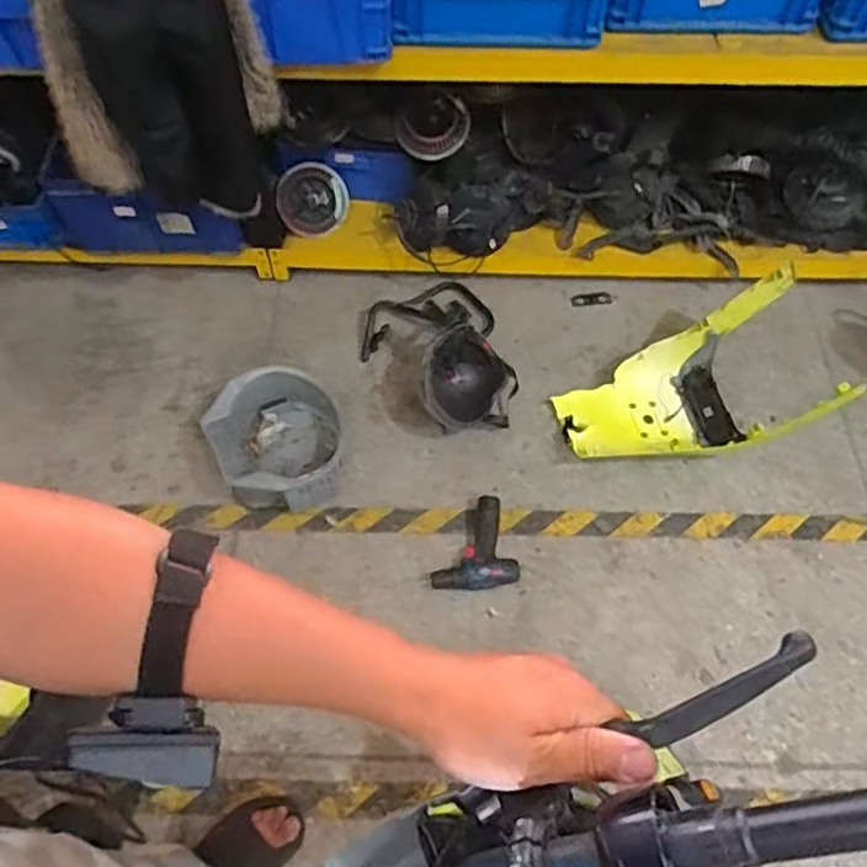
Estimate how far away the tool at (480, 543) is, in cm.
152.4
